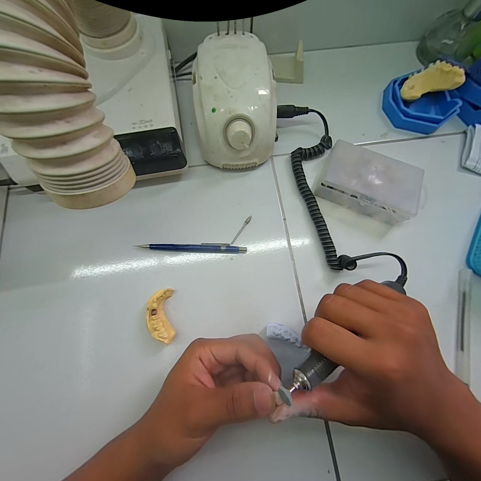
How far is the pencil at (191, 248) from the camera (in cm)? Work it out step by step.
Edges: (137, 246), (247, 249)
True size parallel to the image plane ≈ 13.9 cm
Size in pixels = √((247 − 137)² + (249 − 246)²) = 110 px
Focal length ≈ 200 px
Distance = focal length × true size ÷ size in pixels = 200 × 13.9 ÷ 110 = 25.3 cm
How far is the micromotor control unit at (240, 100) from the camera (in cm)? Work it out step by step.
Edges: (231, 31), (244, 169)
True size parallel to the image plane ≈ 17.9 cm
Size in pixels = √((244 − 231)² + (169 − 31)²) = 139 px
Distance = focal length × true size ÷ size in pixels = 200 × 17.9 ÷ 139 = 25.8 cm
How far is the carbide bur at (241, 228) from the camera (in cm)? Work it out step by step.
Edges: (251, 215), (231, 244)
True size parallel to the image plane ≈ 4.6 cm
Size in pixels = √((251 − 231)² + (244 − 215)²) = 35 px
Distance = focal length × true size ÷ size in pixels = 200 × 4.6 ÷ 35 = 26.3 cm
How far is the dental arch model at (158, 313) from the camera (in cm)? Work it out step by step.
Edges: (164, 289), (166, 344)
True size parallel to the image plane ≈ 6.4 cm
Size in pixels = √((166 − 164)² + (344 − 289)²) = 55 px
Distance = focal length × true size ÷ size in pixels = 200 × 6.4 ÷ 55 = 23.3 cm
